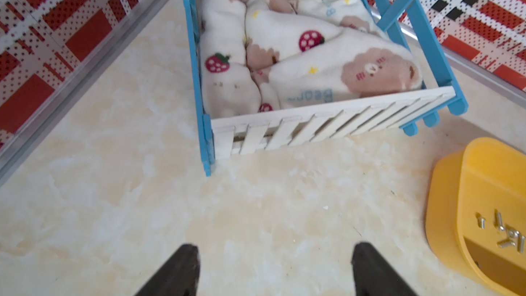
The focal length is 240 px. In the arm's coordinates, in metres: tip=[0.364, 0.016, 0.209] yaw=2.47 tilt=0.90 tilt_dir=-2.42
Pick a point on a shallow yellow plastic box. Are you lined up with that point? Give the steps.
Shallow yellow plastic box: at (485, 179)
Going straight down, the gripper lands at: (234, 241)
Gap right in the picture: about 0.360 m
Gap up in the picture: about 0.077 m
Picture right, in the arm's axes = (cos(yaw), sin(yaw)) = (cos(2.47), sin(2.47)) = (-0.783, 0.622)
Picture up, in the arm's axes = (-sin(yaw), cos(yaw)) = (-0.622, -0.783)
Move = gap right * picture right + gap up * picture up = 0.360 * (-0.783, 0.622) + 0.077 * (-0.622, -0.783) = (-0.330, 0.164) m
Goal = tip + move = (0.364, 0.016) + (-0.330, 0.164) = (0.034, 0.180) m
Distance to move = sqrt((-0.330)^2 + 0.164^2) = 0.369 m
Lined up (within 0.02 m)? 0.369 >= 0.02, so no
